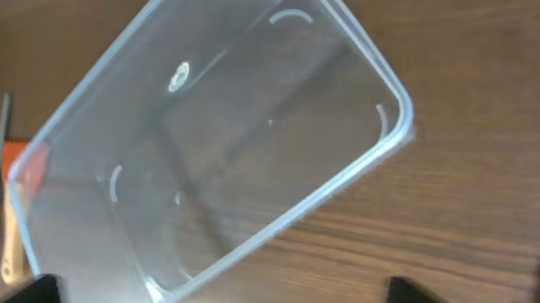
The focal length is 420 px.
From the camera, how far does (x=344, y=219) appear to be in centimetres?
32.2

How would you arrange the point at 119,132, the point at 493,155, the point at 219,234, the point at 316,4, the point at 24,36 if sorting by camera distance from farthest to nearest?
1. the point at 24,36
2. the point at 119,132
3. the point at 219,234
4. the point at 316,4
5. the point at 493,155

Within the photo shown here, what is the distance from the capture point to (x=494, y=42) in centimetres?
28.6

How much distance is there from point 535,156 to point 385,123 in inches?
3.59

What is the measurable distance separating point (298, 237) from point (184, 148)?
13.8 cm

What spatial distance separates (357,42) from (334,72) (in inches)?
1.08

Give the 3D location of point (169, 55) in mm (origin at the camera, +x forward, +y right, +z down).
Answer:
(396, -99, -94)

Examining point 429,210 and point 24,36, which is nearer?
point 429,210

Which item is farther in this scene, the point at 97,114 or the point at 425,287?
the point at 97,114

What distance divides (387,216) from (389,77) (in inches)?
3.98

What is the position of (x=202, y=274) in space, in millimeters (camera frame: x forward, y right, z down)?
(377, -62, 112)

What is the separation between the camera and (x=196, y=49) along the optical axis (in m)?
0.388

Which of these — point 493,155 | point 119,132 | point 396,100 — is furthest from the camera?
point 119,132

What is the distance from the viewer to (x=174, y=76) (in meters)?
0.397

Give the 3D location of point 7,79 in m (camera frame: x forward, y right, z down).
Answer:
(0.540, -0.369, -0.100)

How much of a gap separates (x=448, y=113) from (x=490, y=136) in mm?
29

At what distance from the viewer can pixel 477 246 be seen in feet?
0.930

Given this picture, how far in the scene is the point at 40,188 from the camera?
0.488m

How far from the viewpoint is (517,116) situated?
27.8 centimetres

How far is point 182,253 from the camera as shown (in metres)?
0.388

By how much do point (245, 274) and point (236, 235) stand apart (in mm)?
33

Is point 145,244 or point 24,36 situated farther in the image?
point 24,36

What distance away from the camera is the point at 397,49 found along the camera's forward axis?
31.3 centimetres
